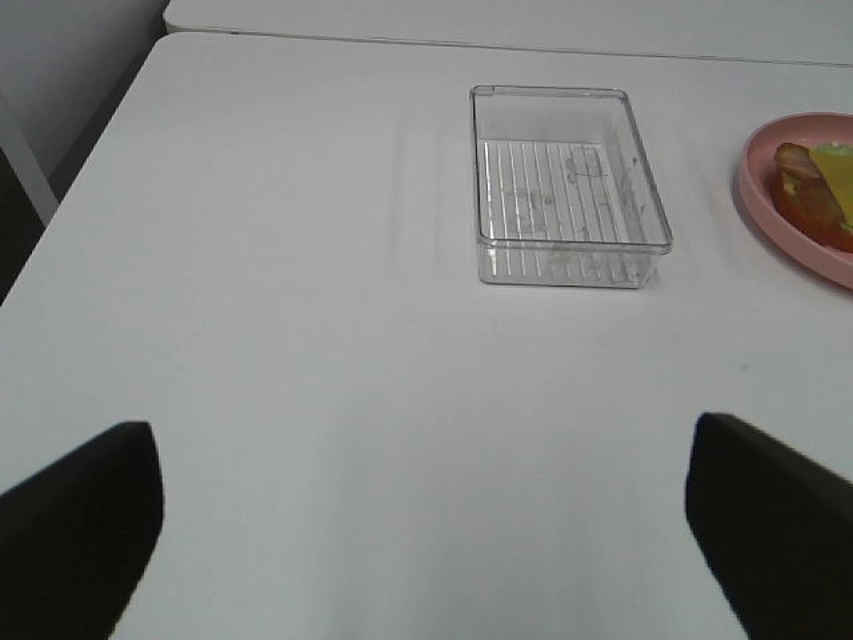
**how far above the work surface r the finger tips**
The drop is 24.0 centimetres.

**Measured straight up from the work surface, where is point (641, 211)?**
Its height is 2.5 centimetres.

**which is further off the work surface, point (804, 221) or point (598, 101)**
It's point (598, 101).

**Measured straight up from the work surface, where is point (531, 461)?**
Its height is 0.0 centimetres.

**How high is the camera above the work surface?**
The camera is at 35.2 centimetres.

